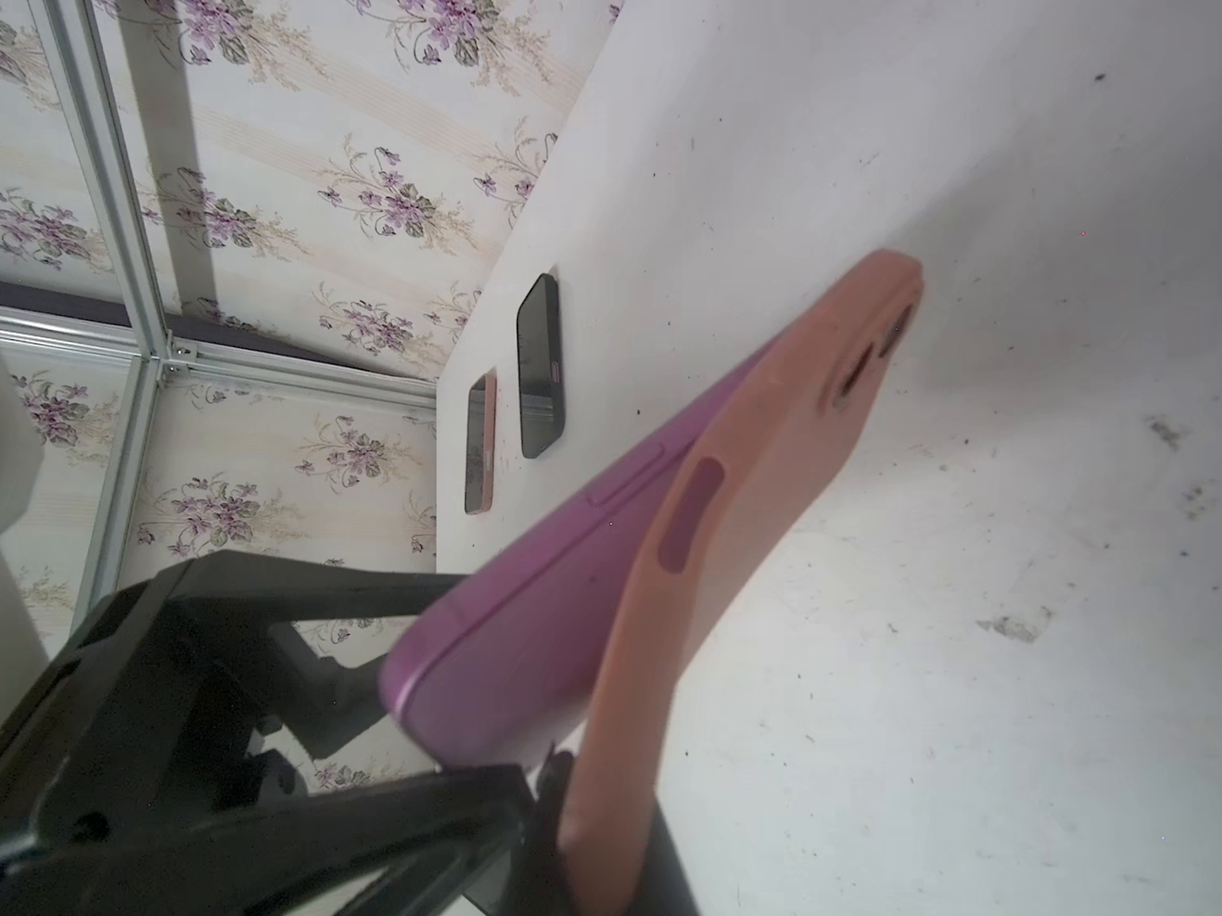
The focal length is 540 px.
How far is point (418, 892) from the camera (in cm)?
10.3
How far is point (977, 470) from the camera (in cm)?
17.5
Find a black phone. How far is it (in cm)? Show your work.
Location: (540, 356)
Opposite edges: (535, 281), (544, 450)
Size in the image = sqrt((544 - 535)**2 + (450 - 281)**2) = 169 px
Actual size ~ 15.4 cm
Distance = focal length * actual size / size in the image = 540 * 15.4 / 169 = 49.2 cm
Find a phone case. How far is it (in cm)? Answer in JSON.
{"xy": [827, 353], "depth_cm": 11.0}
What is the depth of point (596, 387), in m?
0.41
